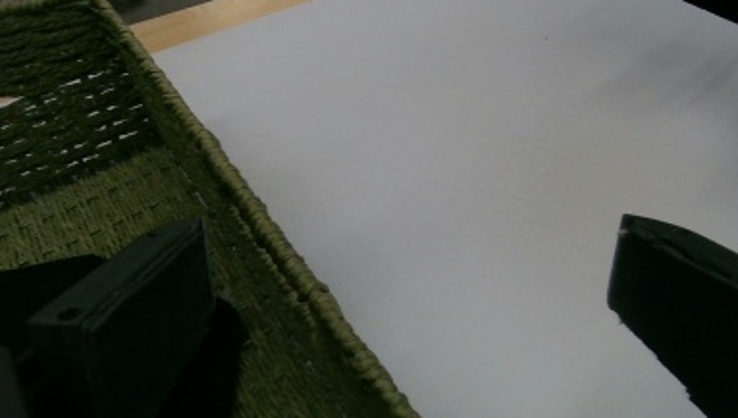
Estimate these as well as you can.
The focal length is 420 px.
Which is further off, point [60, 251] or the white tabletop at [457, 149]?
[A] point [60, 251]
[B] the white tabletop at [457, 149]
B

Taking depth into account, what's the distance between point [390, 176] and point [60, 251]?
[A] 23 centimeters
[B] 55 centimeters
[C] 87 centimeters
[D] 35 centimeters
A

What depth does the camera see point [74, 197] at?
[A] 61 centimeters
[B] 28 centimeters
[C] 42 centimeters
B

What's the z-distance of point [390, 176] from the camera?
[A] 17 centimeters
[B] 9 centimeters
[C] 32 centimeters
C

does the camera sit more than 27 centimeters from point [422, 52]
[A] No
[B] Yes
B

